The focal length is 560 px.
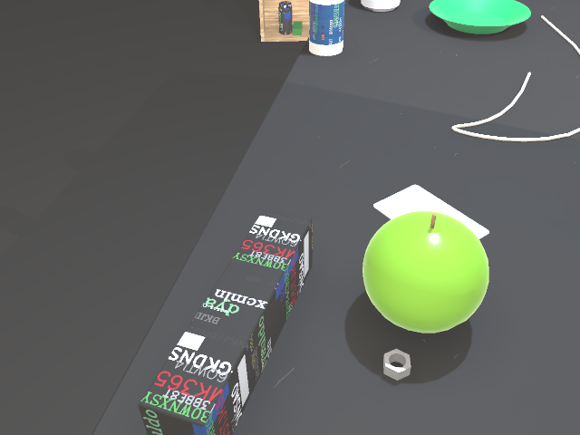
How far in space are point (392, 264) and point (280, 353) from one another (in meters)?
0.096

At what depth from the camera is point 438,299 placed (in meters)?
0.337

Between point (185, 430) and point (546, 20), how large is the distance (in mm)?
805

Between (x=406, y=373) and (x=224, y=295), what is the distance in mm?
124

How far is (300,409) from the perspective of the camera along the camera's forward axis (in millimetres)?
338

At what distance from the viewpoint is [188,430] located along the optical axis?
285 mm

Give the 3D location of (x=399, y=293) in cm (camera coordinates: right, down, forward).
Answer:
(6.7, 4.6, 34.3)

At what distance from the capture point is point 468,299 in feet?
1.123

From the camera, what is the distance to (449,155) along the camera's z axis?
555 millimetres

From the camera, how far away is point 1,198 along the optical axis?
170.5 cm

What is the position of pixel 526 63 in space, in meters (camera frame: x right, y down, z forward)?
(0.303, -0.197, 0.721)

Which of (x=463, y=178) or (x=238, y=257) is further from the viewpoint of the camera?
(x=463, y=178)

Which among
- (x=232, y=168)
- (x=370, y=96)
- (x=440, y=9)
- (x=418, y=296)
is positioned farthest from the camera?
(x=232, y=168)

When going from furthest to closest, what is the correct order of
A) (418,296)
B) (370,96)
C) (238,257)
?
1. (370,96)
2. (238,257)
3. (418,296)

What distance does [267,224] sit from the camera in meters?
0.400

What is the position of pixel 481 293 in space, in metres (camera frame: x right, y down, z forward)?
(0.119, 0.047, 0.350)

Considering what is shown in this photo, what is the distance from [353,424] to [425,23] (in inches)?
26.75

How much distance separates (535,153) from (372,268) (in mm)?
289

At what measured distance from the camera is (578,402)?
1.109 ft

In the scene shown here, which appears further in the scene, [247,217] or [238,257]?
[247,217]

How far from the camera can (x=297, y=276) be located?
0.398m

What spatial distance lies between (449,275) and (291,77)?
1.423 ft

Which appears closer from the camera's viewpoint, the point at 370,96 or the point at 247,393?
the point at 247,393
